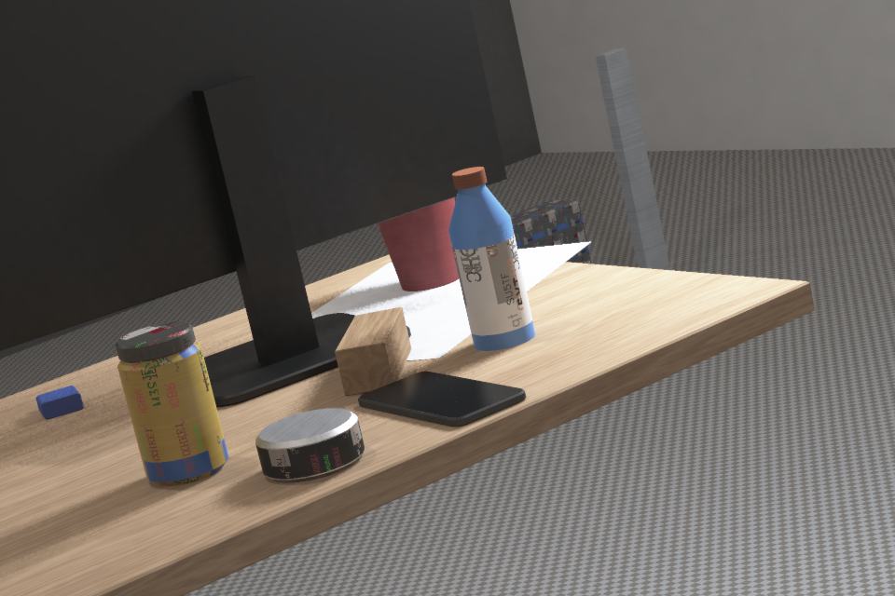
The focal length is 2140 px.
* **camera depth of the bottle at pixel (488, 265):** 1.94 m
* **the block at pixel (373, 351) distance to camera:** 1.91 m
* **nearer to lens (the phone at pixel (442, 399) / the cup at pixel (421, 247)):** the phone
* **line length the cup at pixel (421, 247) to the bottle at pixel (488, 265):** 0.30 m
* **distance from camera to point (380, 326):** 1.96 m
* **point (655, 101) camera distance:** 6.22 m
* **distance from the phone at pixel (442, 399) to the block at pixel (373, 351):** 0.11 m
